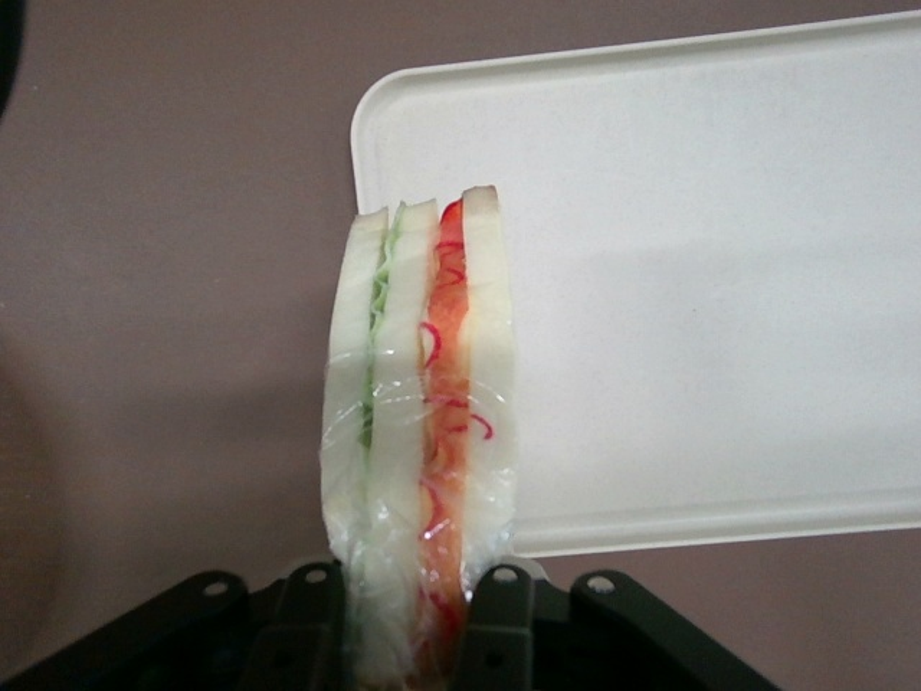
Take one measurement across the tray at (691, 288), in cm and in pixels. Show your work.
Actual size: about 27.4 cm
Edges: (633, 44), (671, 545)
Size in pixels = sqrt((671 - 633)^2 + (545 - 44)^2) = 502 px
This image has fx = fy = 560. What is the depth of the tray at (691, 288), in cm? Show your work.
Depth = focal length * actual size / size in pixels = 560 * 27.4 / 502 = 30.6 cm
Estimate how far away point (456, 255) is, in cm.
16.5
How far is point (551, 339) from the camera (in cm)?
30.8
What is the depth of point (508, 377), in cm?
14.6
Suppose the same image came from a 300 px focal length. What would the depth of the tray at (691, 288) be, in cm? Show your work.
Depth = focal length * actual size / size in pixels = 300 * 27.4 / 502 = 16.4 cm
